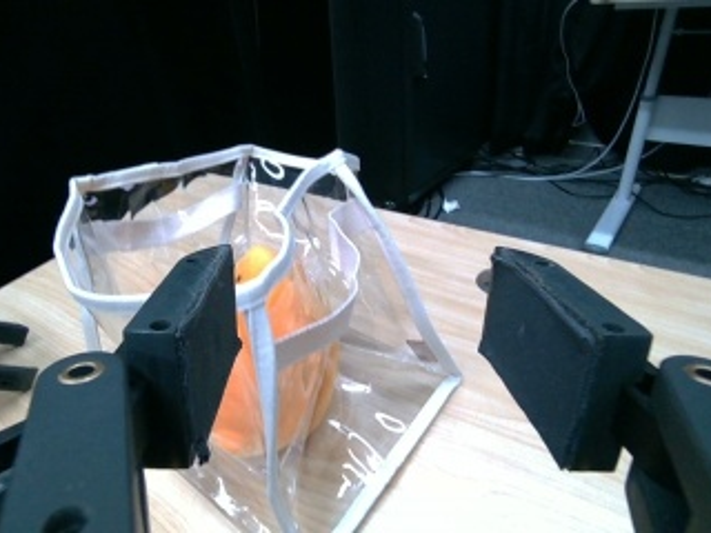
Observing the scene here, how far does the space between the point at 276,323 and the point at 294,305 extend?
0.018 m

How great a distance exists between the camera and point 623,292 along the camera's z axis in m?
0.474

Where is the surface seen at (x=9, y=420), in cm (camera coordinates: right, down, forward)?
(-31.3, 14.0, 41.3)

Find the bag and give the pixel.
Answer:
(374,289)

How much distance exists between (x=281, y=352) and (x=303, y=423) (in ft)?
0.313

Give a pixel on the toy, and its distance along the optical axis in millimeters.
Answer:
(241, 394), 299 millimeters

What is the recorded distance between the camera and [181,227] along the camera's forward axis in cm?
43.0

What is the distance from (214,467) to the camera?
36.0cm

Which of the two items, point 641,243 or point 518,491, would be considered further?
point 641,243

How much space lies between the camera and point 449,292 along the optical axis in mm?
499

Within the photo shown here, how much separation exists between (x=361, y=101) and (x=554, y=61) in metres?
0.779

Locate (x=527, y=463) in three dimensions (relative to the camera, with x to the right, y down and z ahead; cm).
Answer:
(11.8, 13.6, 34.2)

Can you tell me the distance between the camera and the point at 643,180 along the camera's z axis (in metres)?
1.896

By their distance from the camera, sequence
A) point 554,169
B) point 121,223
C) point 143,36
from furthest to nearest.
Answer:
point 554,169, point 143,36, point 121,223

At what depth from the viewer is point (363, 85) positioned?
1.553m

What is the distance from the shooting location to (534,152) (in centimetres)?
209.2

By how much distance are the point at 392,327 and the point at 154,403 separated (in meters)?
0.328

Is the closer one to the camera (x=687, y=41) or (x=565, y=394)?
(x=565, y=394)

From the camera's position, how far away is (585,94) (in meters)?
1.807
